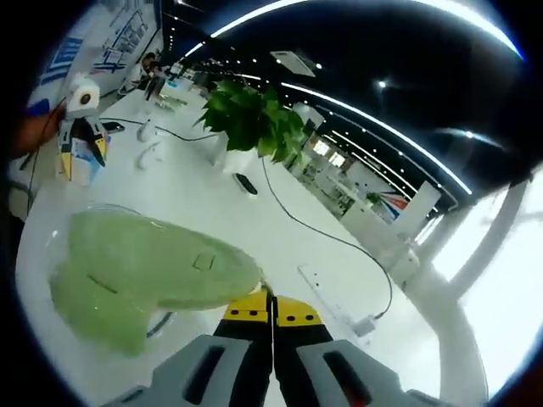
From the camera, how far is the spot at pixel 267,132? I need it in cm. Roughly 47.9 centimeters from the viewpoint.
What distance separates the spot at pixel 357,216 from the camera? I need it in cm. 279.5 centimeters from the camera.
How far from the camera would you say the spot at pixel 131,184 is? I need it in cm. I'd say 27.3 centimeters.
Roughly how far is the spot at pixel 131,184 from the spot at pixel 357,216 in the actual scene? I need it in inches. Estimated: 117.0 inches.
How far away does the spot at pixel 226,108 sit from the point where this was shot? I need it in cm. It's roughly 39.6 centimeters from the lens.
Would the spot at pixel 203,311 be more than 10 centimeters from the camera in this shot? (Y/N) Y
